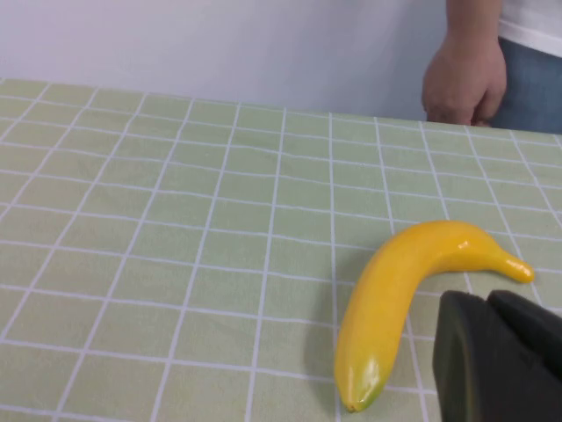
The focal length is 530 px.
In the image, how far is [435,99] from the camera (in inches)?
24.51

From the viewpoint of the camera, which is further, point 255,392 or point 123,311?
point 123,311

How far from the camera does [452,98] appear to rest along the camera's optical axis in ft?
1.994

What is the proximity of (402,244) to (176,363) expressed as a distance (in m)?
0.163

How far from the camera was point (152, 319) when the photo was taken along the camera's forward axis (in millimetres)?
331

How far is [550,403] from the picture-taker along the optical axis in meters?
0.071

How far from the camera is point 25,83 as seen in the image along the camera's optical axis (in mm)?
556

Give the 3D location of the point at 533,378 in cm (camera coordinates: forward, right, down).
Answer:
(7.8, 3.7, 2.3)

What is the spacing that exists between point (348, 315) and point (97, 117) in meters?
0.333

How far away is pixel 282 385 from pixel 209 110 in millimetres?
334

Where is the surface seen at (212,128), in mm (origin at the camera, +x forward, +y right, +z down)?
(523, -64, -92)

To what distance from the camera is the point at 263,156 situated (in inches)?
19.36

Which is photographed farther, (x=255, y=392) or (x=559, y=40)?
(x=559, y=40)

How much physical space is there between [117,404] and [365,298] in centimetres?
15.1

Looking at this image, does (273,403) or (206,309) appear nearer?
(273,403)

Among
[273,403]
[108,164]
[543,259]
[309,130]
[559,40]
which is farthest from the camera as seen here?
[559,40]

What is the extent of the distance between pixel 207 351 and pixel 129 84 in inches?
24.54

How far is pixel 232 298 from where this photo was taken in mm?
351

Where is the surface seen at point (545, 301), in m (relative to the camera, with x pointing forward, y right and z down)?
(0.378, 0.188, 0.056)

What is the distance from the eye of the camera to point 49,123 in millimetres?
500

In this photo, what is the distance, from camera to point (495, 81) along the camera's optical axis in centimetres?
60.5

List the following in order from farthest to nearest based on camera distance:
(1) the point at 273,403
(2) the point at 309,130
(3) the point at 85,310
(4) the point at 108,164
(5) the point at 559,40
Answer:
(5) the point at 559,40
(2) the point at 309,130
(4) the point at 108,164
(3) the point at 85,310
(1) the point at 273,403

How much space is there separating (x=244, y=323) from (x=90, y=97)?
333 mm
